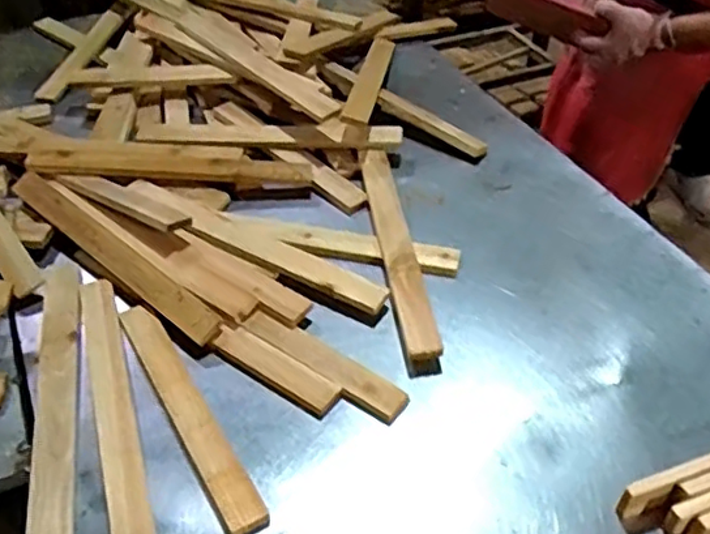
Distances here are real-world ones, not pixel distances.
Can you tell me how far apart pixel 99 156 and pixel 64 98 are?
0.838 feet

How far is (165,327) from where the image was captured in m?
1.008

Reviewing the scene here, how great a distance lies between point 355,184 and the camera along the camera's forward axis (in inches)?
50.47

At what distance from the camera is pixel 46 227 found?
116.6cm

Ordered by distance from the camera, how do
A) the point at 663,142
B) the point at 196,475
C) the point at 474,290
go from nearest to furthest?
1. the point at 196,475
2. the point at 474,290
3. the point at 663,142

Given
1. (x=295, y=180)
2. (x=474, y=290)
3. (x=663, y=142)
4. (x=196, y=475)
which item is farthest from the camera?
(x=663, y=142)

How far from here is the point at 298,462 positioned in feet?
2.886

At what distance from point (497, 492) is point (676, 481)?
0.196 meters

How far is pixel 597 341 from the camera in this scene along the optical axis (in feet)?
3.423

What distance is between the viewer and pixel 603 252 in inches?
45.82

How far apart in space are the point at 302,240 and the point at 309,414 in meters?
0.330

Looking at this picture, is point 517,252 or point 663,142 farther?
point 663,142

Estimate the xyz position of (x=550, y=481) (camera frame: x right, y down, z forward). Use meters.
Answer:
(0.234, 0.257, 0.882)

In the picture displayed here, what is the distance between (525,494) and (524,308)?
307 millimetres

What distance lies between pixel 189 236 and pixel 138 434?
0.333m

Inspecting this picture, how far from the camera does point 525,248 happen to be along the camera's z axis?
3.862 ft

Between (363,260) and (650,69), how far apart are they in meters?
0.663

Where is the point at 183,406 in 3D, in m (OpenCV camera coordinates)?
(-0.221, 0.180, 0.929)

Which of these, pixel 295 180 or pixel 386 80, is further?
pixel 386 80

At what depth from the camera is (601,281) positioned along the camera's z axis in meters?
1.125

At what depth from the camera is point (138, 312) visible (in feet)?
3.383

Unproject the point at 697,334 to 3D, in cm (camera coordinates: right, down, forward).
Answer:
(48.2, 9.6, 105.0)

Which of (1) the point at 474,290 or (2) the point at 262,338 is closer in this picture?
(2) the point at 262,338
